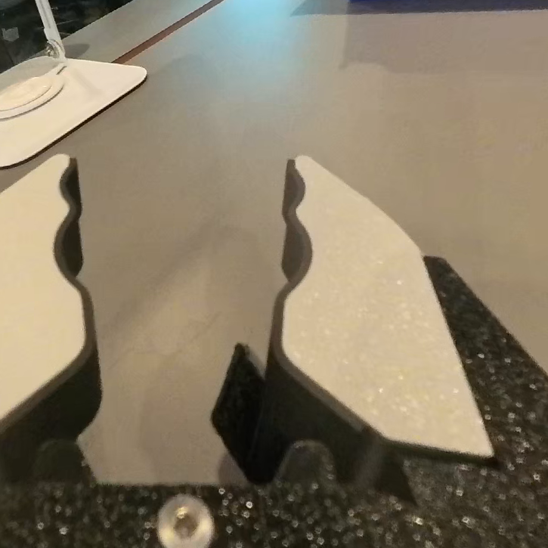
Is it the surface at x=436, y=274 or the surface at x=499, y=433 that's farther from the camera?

The surface at x=436, y=274

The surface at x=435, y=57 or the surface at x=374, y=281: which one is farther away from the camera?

The surface at x=435, y=57

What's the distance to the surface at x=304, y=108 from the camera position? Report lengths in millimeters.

317 millimeters

